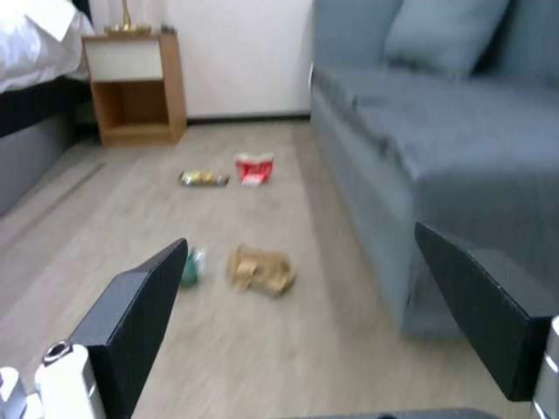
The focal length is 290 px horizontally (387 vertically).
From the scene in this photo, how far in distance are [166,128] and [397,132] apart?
137.2 cm

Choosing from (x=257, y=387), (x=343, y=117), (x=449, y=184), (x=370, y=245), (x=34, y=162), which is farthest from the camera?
(x=34, y=162)

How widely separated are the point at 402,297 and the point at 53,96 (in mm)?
1587

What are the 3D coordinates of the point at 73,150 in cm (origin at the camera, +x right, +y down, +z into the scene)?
(-114.6, -23.4, 158.7)

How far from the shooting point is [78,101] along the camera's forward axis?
5.015 feet

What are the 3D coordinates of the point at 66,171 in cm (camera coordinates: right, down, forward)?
(-99.3, -12.1, 133.5)

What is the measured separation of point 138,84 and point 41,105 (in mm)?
601

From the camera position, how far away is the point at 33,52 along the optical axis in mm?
1131

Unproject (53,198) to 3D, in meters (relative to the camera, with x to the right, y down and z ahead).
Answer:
(-0.888, -0.023, 1.125)

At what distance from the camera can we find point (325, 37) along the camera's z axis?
5.243 feet

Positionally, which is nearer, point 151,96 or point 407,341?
point 407,341

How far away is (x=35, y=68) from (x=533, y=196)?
158.6 centimetres

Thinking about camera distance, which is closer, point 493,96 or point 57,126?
point 493,96

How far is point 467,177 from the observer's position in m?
0.419

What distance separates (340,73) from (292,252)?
25.47 inches

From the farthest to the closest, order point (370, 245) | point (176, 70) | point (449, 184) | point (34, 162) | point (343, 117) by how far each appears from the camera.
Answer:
1. point (176, 70)
2. point (34, 162)
3. point (343, 117)
4. point (370, 245)
5. point (449, 184)

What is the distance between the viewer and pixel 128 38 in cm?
141.7

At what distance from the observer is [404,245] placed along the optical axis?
0.503 m

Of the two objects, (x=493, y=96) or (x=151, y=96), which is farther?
(x=151, y=96)

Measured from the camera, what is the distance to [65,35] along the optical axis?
1.251 m

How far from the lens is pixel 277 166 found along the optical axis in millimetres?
1329

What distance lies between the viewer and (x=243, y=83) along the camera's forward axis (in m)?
1.838

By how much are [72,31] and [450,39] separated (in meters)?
1.577
